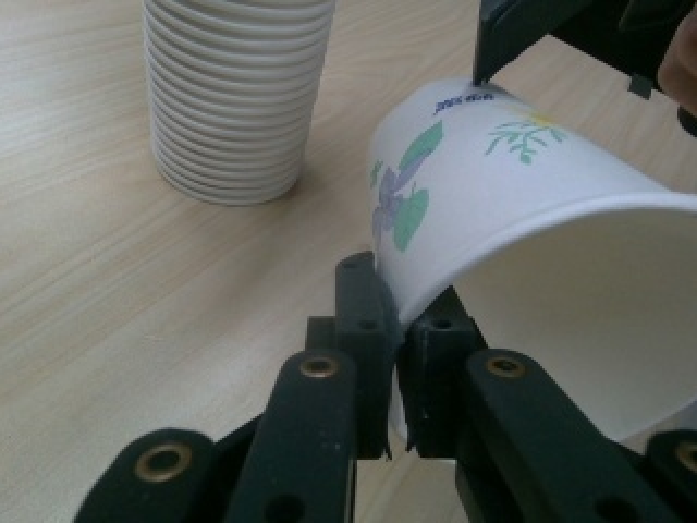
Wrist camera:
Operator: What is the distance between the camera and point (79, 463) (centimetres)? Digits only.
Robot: 13.9
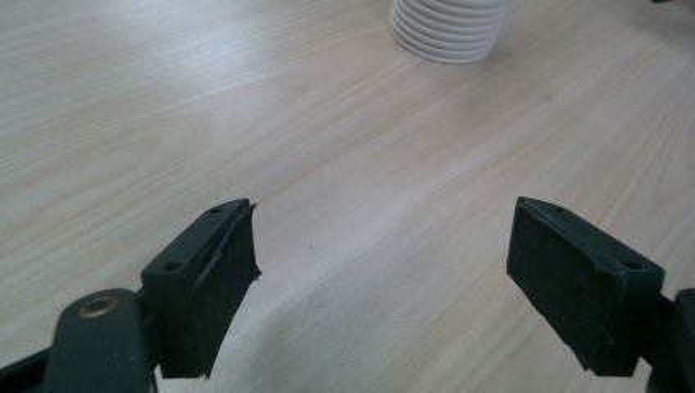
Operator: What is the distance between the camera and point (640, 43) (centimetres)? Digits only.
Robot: 26.7
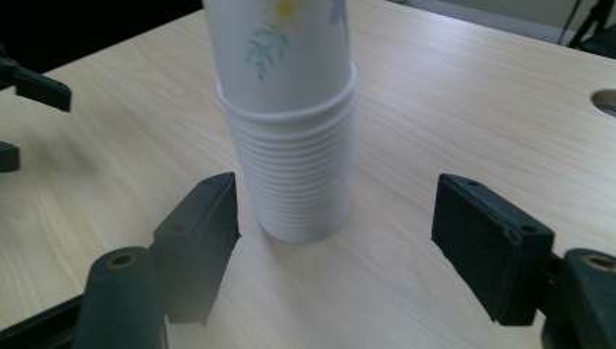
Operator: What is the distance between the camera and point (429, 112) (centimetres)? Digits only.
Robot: 30.6
